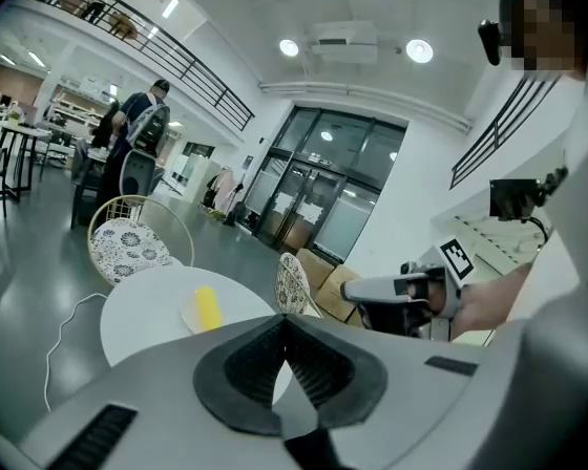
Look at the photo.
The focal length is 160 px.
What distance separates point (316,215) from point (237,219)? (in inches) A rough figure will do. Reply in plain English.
The vector from point (316,215) to point (237,219) has a length of 84 inches.

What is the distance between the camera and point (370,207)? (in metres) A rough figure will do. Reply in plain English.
Point (370,207) is at a depth of 3.49 metres.

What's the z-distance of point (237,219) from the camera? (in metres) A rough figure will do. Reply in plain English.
The z-distance from the camera to point (237,219) is 4.19 metres.

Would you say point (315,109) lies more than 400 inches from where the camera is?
No.

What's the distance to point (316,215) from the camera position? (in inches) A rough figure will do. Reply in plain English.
Point (316,215) sits 152 inches from the camera.

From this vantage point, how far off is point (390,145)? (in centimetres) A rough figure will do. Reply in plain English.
Looking through the camera, point (390,145) is about 343 centimetres away.

